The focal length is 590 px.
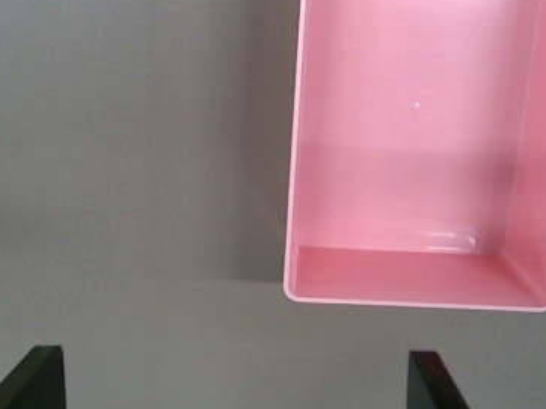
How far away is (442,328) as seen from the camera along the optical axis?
63.5 cm

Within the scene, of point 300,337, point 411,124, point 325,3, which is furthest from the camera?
point 300,337

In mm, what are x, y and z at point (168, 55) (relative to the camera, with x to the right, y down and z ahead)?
(-100, -142, 546)

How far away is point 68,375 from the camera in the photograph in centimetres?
65.5

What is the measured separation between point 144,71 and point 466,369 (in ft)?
1.523

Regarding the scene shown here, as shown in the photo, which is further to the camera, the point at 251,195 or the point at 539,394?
the point at 539,394

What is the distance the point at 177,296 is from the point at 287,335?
0.124 m

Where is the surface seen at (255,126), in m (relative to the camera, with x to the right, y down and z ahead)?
(-0.017, -0.077, 0.568)

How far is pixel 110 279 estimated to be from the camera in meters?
0.620

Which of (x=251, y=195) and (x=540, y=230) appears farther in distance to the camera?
(x=251, y=195)

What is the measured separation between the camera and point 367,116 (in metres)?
0.563

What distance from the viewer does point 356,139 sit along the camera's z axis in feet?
1.871

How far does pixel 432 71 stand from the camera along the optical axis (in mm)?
549

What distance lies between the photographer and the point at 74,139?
573mm

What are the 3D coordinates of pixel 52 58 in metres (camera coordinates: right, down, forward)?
(-0.211, -0.140, 0.548)

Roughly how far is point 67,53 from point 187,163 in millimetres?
156

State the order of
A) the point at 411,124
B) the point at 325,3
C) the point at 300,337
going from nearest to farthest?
the point at 325,3 < the point at 411,124 < the point at 300,337

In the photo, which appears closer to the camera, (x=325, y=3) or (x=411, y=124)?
(x=325, y=3)

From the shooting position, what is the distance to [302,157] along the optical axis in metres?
0.576

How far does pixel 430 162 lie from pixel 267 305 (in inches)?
8.86

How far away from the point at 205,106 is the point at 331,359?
0.304m

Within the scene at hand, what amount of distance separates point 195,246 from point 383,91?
246mm

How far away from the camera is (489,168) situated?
57.9 cm
